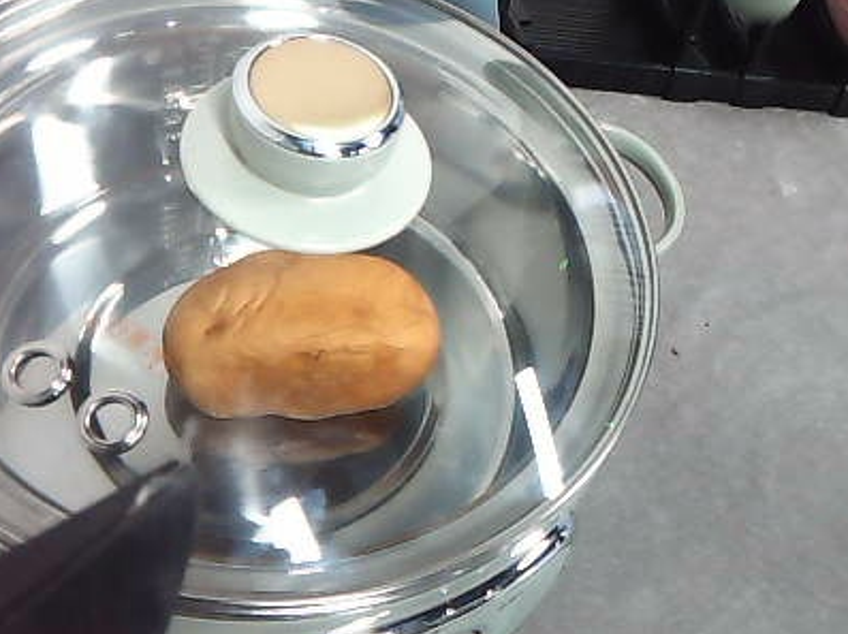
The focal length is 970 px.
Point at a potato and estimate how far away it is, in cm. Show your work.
Position in the image: (280, 334)
Edges: (165, 331), (438, 338)
Apparent span = √((438 − 165)² + (338 − 331)²) = 273 px
Real span ≈ 9.2 cm
Distance = focal length × real span / apparent span = 970 × 9.2 / 273 = 32.7 cm
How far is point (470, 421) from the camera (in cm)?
39.1
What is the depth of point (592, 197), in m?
0.363
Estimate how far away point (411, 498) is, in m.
0.369
